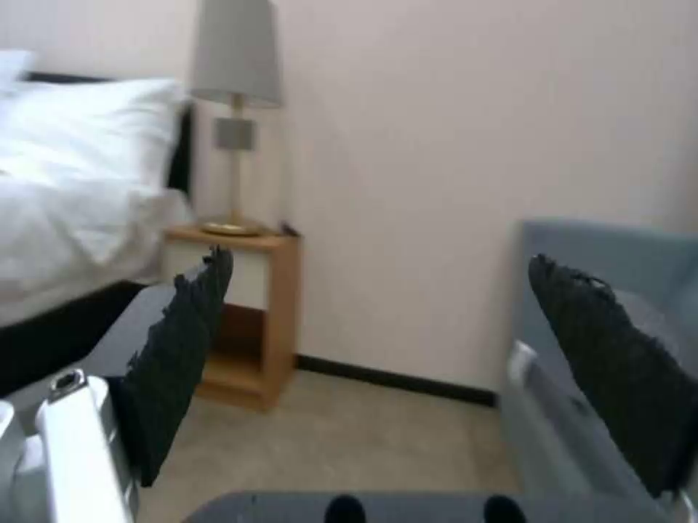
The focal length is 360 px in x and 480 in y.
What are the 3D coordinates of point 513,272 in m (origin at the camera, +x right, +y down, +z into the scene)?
(0.595, 0.023, 1.282)

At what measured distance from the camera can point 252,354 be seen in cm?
139.5

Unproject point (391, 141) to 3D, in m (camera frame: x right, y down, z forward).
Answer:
(0.160, -0.355, 1.360)

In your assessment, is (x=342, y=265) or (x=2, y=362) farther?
(x=342, y=265)

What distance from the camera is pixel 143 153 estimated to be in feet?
4.098

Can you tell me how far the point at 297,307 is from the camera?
1.438 metres

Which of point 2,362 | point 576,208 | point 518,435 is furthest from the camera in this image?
point 576,208

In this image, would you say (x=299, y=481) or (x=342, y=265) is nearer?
(x=299, y=481)

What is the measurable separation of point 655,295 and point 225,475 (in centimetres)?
131.5

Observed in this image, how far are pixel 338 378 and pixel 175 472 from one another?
0.684 meters

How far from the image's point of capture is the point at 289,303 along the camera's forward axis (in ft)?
4.411

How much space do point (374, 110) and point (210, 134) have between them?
687mm

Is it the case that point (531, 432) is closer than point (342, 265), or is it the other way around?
point (531, 432)

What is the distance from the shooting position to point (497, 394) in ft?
4.488

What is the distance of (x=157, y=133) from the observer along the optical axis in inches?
51.56

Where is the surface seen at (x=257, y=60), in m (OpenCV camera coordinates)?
(-0.295, -0.489, 1.127)

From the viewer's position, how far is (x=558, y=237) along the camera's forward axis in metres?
1.152

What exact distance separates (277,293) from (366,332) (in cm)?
41.1

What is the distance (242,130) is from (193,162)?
0.791 feet

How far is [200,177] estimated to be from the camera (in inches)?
58.77

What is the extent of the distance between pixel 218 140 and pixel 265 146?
201mm

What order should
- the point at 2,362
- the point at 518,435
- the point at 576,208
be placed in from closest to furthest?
the point at 2,362 → the point at 518,435 → the point at 576,208

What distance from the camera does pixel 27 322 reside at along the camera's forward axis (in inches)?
31.56
